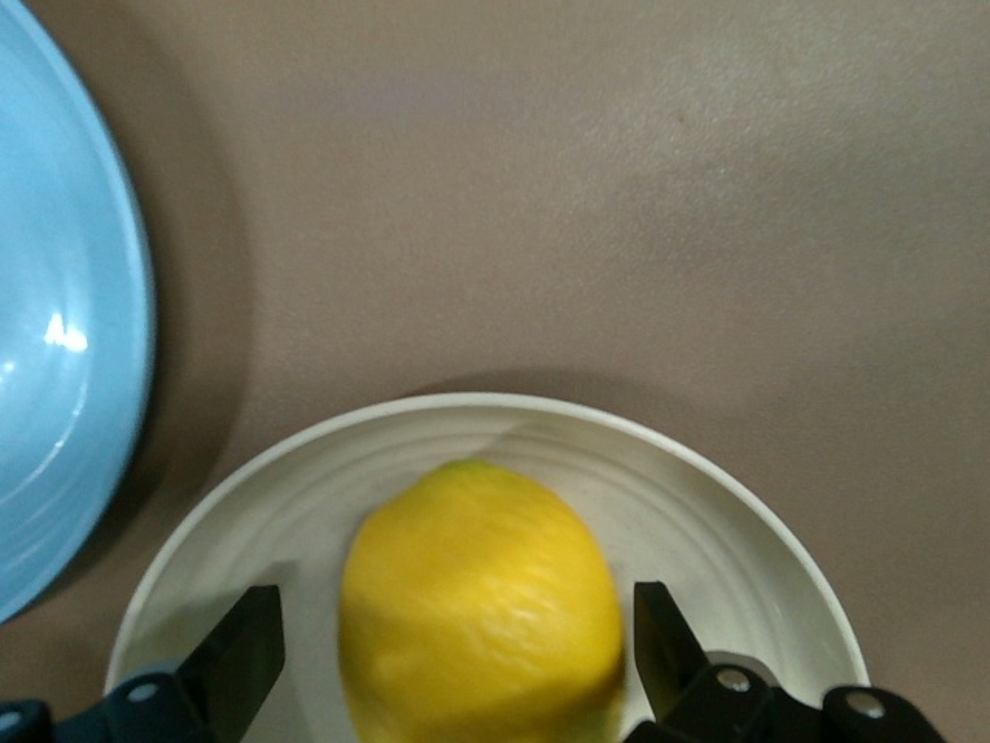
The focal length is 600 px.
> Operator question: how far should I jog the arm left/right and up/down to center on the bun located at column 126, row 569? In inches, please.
I don't see any bun in this image.
> Give the pixel coordinates of a beige plate.
column 727, row 513
